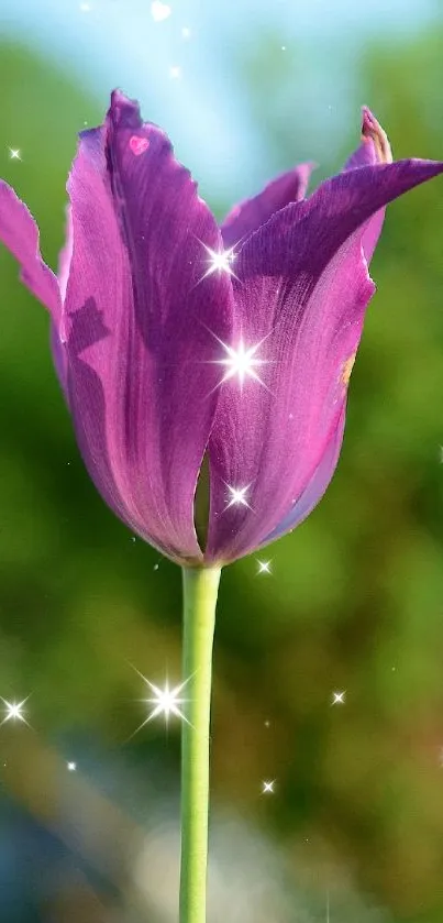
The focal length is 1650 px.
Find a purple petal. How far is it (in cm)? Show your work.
Position in the image: (142, 327)
Edges: (119, 92), (165, 551)
Size in the image = sqrt((165 - 119)^2 + (551 - 92)^2) = 461 px
Actual size ≈ 6.2 cm
Depth = focal length * actual size / size in the image = 1650 * 6.2 / 461 = 22.2 cm
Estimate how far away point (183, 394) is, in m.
0.223
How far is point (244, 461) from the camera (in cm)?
22.7
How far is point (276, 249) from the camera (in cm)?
21.8
